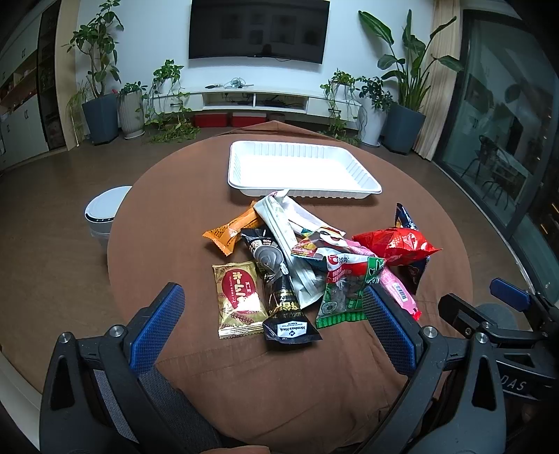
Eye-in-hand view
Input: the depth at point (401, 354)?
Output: Approx. 6.1 centimeters
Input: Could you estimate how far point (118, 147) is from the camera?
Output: Approx. 190.9 centimeters
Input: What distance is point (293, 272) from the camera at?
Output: Approx. 26.9 centimeters
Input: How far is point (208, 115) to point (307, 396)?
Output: Approx. 245.5 centimeters
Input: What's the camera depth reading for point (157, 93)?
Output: Approx. 178.4 centimeters
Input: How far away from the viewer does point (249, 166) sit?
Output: Approx. 56.3 centimeters
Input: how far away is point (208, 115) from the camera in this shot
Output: Approx. 206.7 centimeters
